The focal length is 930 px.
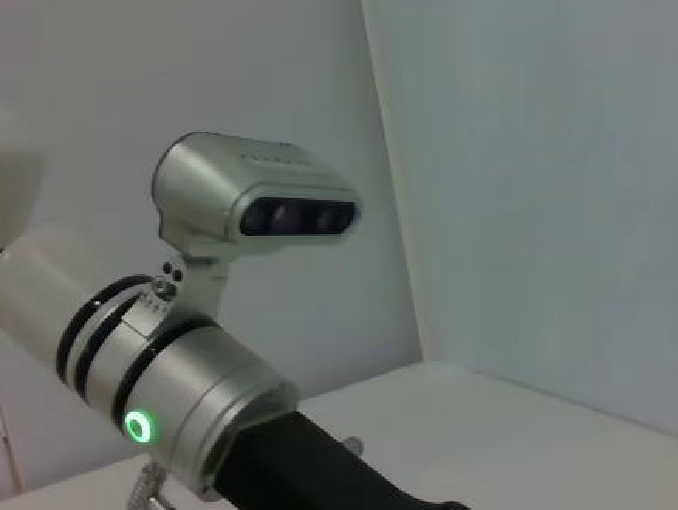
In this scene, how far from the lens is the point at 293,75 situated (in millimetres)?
802

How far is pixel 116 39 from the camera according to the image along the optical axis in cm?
74.7

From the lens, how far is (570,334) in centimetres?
67.6

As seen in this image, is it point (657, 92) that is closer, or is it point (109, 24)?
point (657, 92)

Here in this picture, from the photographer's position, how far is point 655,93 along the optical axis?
54.8 centimetres

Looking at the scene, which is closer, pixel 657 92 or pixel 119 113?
pixel 657 92

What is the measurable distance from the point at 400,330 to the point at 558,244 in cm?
23.4

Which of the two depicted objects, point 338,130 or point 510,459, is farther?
point 338,130

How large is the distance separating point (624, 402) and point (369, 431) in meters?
0.195

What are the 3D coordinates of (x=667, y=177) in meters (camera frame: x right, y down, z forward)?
(0.199, -0.047, 0.558)

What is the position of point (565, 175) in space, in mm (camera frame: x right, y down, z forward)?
(157, -55, 639)

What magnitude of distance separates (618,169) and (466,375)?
26.1 centimetres

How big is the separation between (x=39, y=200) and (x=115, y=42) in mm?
136

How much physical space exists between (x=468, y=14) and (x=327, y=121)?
6.91 inches

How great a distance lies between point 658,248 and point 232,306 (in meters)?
0.368

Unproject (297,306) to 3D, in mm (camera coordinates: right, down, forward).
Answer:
(-36, 45, 823)

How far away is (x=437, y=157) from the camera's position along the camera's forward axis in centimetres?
77.4

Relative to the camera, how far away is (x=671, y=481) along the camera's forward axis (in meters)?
0.563

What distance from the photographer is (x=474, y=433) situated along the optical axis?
669 millimetres

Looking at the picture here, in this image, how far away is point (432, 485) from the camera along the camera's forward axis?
1.994 feet

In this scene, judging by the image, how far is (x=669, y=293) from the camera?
0.581 metres
